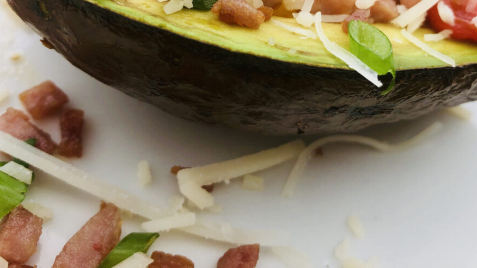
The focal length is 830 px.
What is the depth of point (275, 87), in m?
0.14
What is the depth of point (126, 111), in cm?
16.8
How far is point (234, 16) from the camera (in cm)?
14.1
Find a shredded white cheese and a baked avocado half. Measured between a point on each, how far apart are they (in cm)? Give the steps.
Shredded white cheese: pixel (349, 140), depth ≈ 16.9 cm
Baked avocado half: pixel (208, 43), depth ≈ 13.4 cm
Offset across the image ≈ 3.4 cm
Depth offset = 16.9 − 13.4 = 3.5 cm
Total distance = √(offset across the image² + depth offset²) = √(3.4² + 3.5²) = 4.9 cm
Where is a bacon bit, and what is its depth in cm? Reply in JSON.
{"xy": [20, 129], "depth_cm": 15.8}
